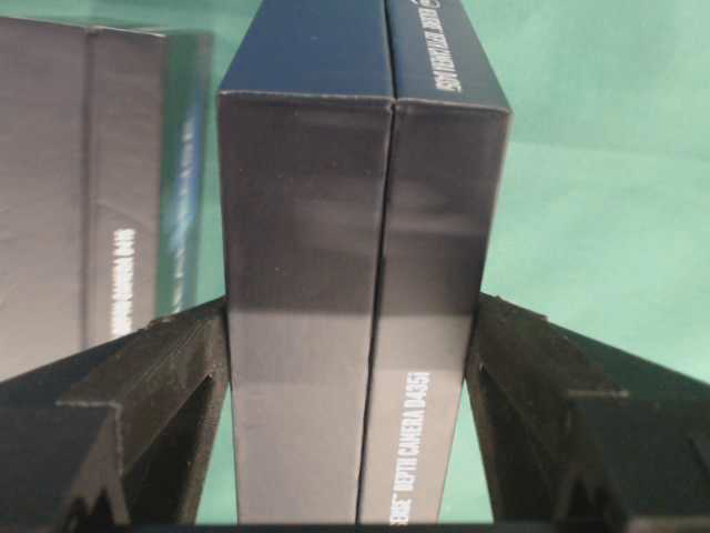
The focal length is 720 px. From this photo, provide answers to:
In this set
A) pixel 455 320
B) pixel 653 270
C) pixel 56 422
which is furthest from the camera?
pixel 653 270

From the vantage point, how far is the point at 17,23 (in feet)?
0.692

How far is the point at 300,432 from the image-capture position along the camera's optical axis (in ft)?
0.524

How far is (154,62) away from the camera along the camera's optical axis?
21.5cm

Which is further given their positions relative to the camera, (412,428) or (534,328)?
(412,428)

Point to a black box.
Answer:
(365,221)

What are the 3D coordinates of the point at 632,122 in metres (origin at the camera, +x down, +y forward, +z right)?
(-0.068, 0.315, 0.124)

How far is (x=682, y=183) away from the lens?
324mm

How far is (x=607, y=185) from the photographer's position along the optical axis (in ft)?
1.061

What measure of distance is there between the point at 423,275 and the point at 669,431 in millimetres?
64

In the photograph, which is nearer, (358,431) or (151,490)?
(151,490)

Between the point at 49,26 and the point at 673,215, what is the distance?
267 millimetres

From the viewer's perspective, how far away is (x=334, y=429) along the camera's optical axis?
0.522ft

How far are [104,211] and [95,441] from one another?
0.510ft

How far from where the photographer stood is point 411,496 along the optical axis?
16.9 centimetres

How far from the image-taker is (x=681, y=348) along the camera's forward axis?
1.144ft

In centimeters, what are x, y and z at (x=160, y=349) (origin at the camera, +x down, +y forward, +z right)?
(1.2, 11.7, -3.1)

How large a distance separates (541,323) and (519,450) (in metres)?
0.022
